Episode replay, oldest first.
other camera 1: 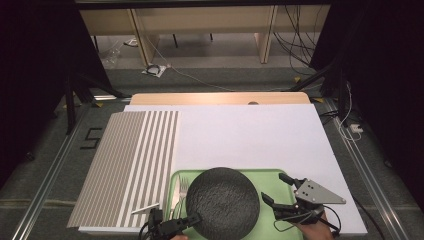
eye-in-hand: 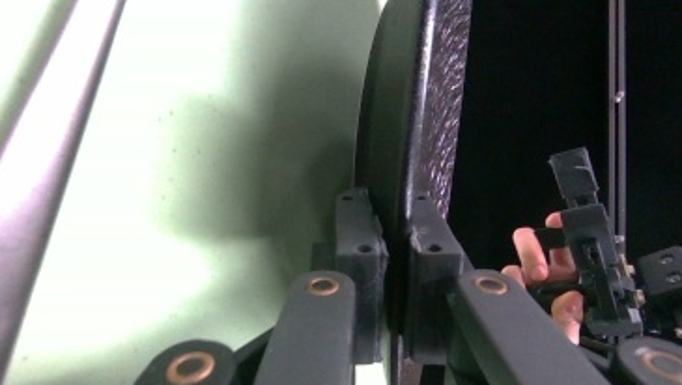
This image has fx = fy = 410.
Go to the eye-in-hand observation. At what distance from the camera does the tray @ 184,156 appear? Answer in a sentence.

The camera's distance to the tray @ 184,156 comes out to 0.082 meters.

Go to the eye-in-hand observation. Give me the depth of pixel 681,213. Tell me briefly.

Along the camera's viewing axis, pixel 681,213 is 0.961 meters out.

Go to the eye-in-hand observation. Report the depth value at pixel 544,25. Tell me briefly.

The camera is separated from pixel 544,25 by 1.105 meters.

